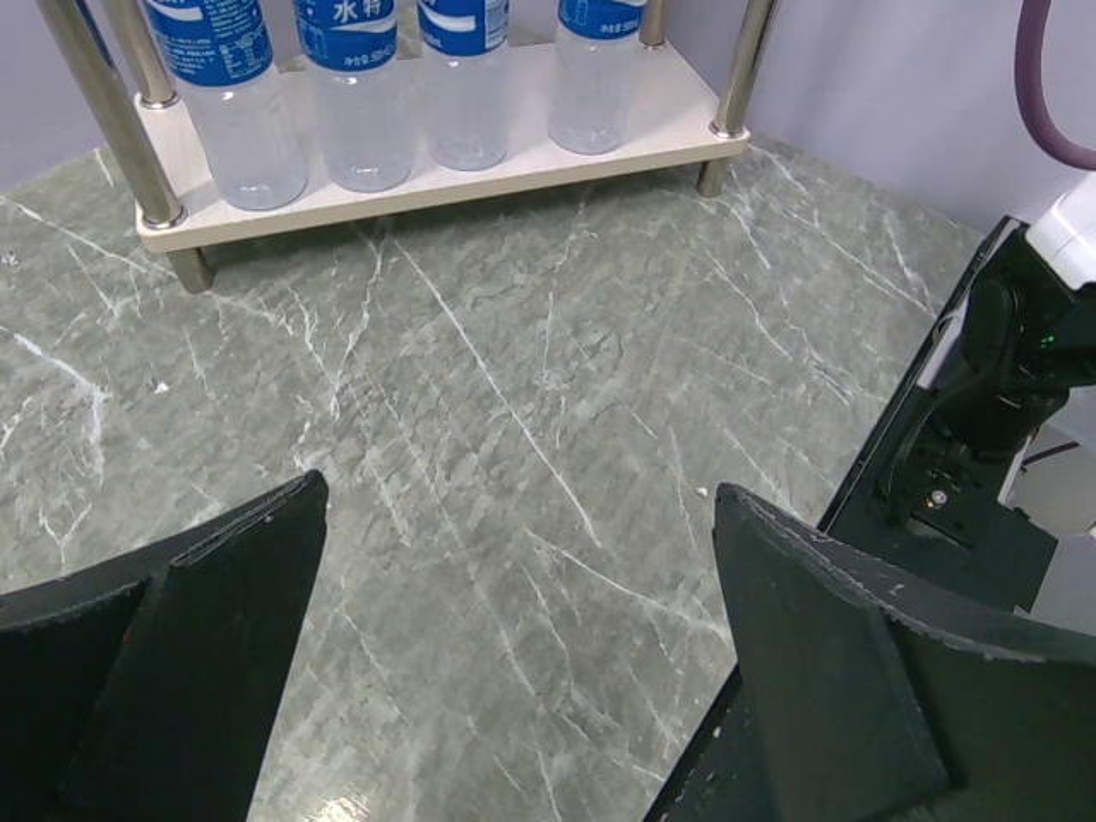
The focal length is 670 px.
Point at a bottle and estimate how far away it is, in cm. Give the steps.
Location: (214, 41)
Endpoints: (188, 111), (280, 82)
Apparent size = sqrt((280 - 188)^2 + (111 - 82)^2) = 96 px
Real size: about 6.1 cm
Depth = focal length * real size / apparent size = 670 * 6.1 / 96 = 42.6 cm
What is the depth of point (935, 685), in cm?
6.5
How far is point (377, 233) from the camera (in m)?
0.58
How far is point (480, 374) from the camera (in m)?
0.50
